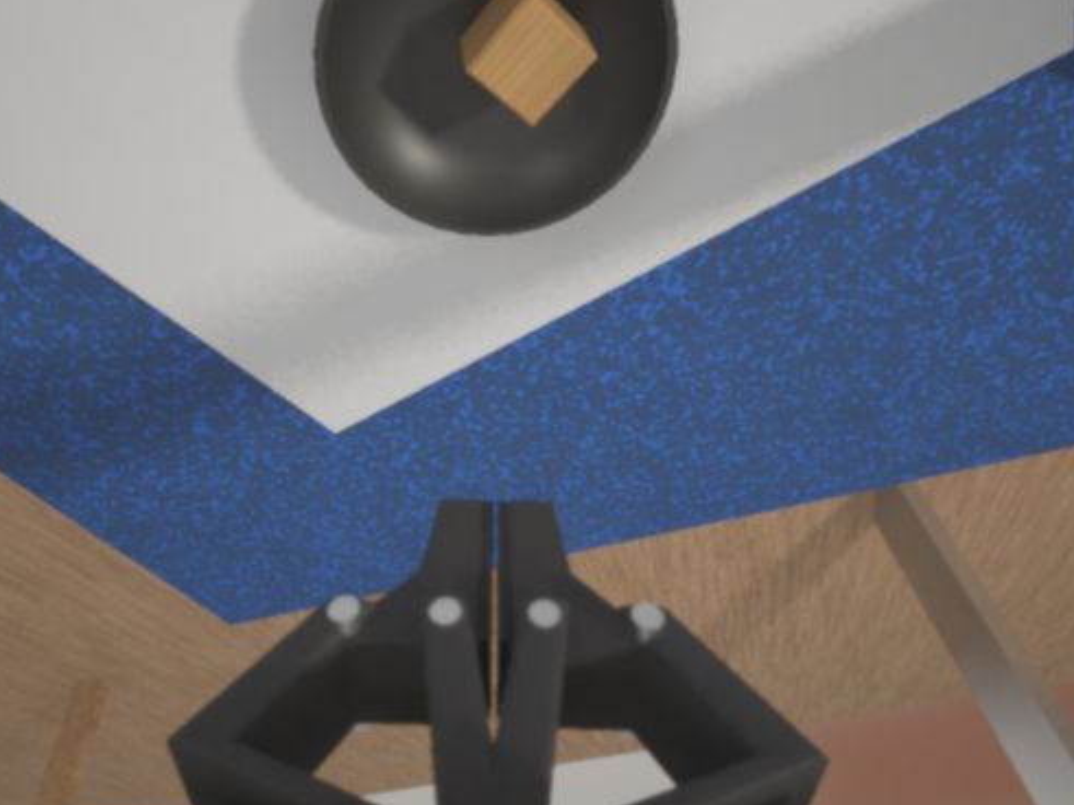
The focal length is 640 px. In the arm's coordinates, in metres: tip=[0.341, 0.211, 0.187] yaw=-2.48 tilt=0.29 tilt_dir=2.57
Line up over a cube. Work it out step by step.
Cube: pixel (526, 47)
Spot straight below the gripper: (460, 172)
Gap right in the picture ≈ 0.019 m
Gap up in the picture ≈ 0.050 m
Picture right, in the arm's axes = (cos(yaw), sin(yaw)) = (cos(-2.48), sin(-2.48)) = (-0.789, -0.614)
Picture up, in the arm's axes = (-sin(yaw), cos(yaw)) = (0.614, -0.789)
Move = gap right × picture right + gap up × picture up = 0.019 × (-0.789, -0.614) + 0.050 × (0.614, -0.789) = (0.016, -0.051) m
New position = tip + move = (0.341, 0.211) + (0.016, -0.051) = (0.357, 0.160) m
Distance to move = √(0.016² + (-0.051)²) = 0.053 m
Already lined up (within 0.02 m)? 0.053 ≥ 0.02, so no
